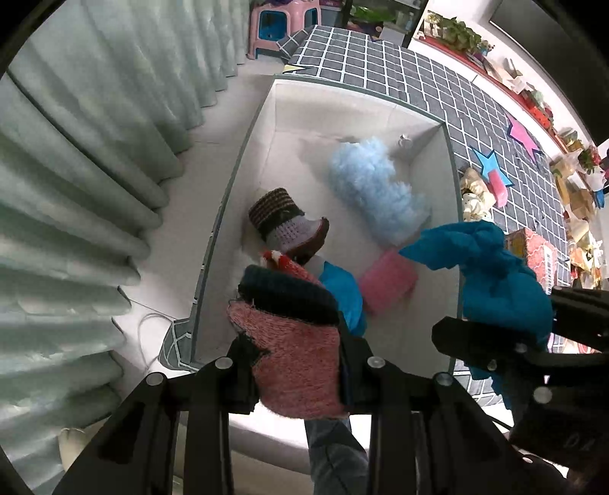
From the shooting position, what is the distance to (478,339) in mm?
73

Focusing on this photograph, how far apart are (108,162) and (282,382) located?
713 millimetres

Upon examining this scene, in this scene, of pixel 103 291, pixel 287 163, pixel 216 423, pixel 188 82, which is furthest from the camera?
pixel 188 82

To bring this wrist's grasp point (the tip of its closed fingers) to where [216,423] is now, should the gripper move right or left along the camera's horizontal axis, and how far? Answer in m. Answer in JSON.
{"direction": "left", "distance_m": 0.022}

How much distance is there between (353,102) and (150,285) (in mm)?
865

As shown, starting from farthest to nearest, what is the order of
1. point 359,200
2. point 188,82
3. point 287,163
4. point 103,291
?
point 188,82, point 103,291, point 287,163, point 359,200

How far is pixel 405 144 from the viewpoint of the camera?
25.7 centimetres

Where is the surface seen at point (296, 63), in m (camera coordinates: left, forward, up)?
(0.005, 0.321, 0.363)

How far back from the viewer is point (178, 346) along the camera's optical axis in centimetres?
25.9

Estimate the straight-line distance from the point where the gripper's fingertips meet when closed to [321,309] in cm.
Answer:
4.8

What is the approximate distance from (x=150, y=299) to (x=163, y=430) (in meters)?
0.875

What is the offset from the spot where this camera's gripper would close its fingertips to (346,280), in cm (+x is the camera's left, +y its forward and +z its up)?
(-4.4, 8.0, 1.6)

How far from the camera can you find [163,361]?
0.929 ft

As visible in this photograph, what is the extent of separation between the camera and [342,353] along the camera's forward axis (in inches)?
3.23

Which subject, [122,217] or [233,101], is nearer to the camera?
[122,217]

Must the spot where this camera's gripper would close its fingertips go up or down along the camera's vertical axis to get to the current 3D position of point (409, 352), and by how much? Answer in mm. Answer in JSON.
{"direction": "down", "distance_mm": 65}

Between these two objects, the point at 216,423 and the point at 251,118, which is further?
the point at 251,118

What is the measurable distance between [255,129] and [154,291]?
0.792 m

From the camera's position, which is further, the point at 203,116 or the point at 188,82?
the point at 203,116

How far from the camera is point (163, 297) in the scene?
74.9 centimetres

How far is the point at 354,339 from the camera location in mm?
90

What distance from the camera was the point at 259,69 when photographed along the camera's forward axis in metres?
1.013

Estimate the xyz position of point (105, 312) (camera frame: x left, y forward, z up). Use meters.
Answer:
(0.656, 0.579, -0.180)

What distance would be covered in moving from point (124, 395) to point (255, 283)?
107.0 centimetres

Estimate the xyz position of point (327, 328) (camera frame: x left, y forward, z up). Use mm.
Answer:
(-11, 85, -26)

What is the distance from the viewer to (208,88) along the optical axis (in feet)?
2.661

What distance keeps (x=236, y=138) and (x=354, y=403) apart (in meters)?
1.040
